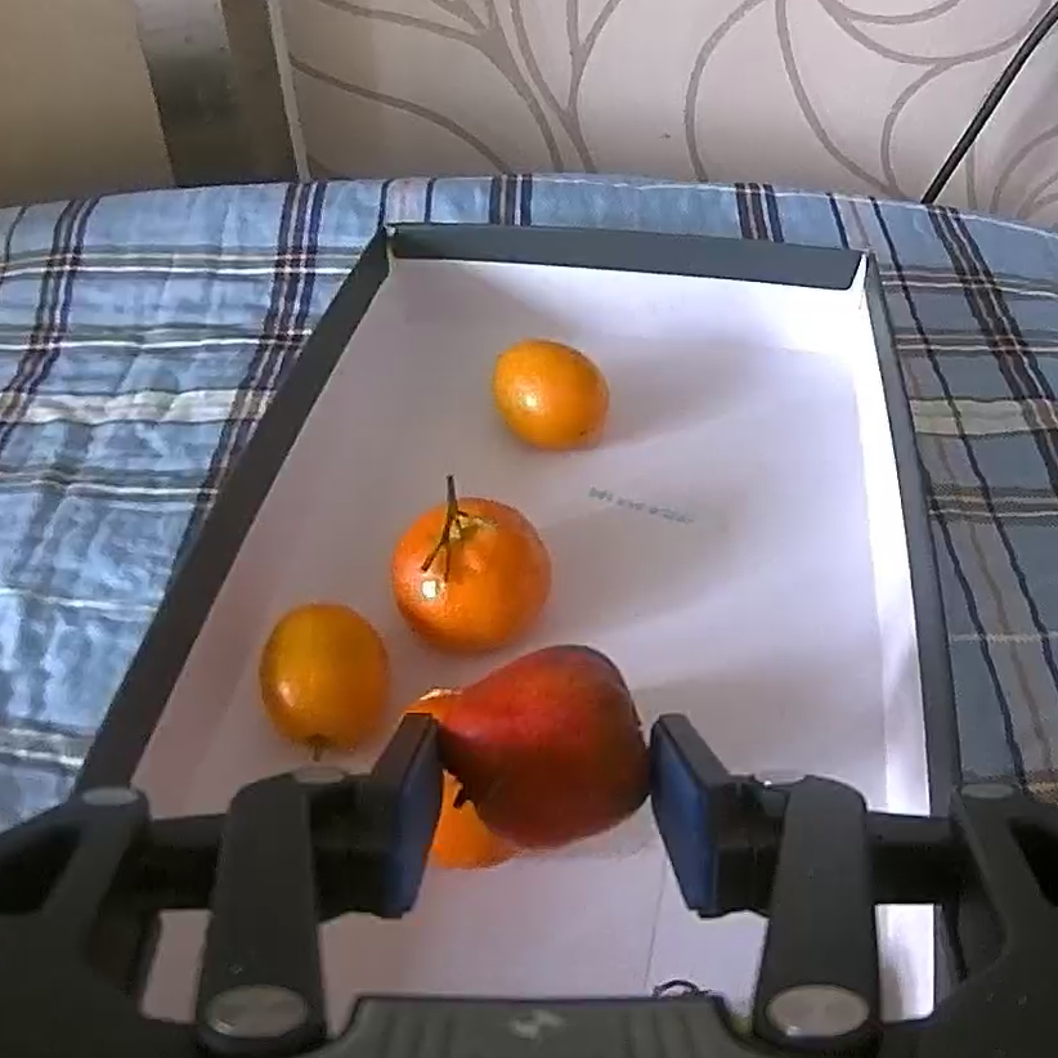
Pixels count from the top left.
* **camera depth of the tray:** 229mm
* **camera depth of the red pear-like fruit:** 124mm
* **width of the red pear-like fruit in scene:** 27mm
